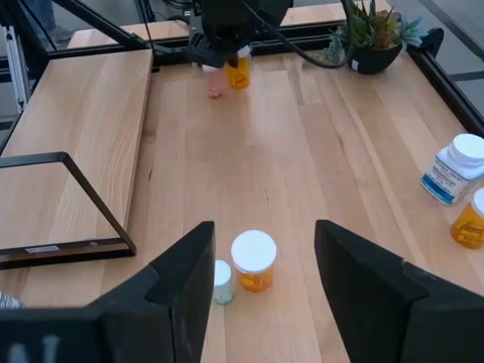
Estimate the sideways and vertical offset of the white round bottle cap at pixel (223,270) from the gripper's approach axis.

left: 1.0 inches; down: 5.5 inches

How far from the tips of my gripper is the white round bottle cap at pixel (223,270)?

about 8.7 inches

